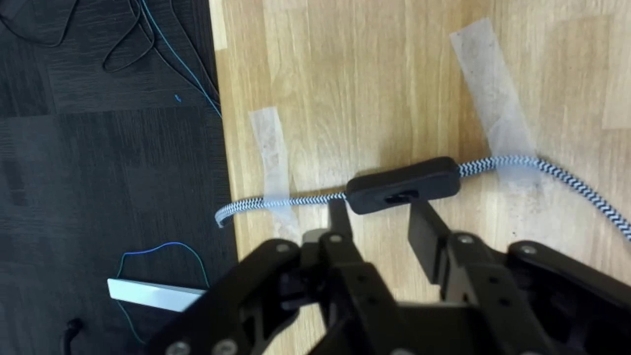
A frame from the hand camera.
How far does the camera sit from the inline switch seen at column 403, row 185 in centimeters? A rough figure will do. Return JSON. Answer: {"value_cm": 18}
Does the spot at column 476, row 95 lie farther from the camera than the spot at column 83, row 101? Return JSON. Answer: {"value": false}
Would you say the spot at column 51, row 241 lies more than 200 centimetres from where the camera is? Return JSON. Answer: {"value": false}
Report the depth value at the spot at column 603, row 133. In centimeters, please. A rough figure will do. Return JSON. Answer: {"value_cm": 17}
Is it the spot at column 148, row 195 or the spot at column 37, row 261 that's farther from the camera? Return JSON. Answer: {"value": "spot at column 37, row 261"}
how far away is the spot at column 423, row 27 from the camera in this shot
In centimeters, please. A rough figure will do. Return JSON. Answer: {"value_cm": 18}
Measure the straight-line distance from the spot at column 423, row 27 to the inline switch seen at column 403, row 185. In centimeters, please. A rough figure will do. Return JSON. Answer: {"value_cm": 8}
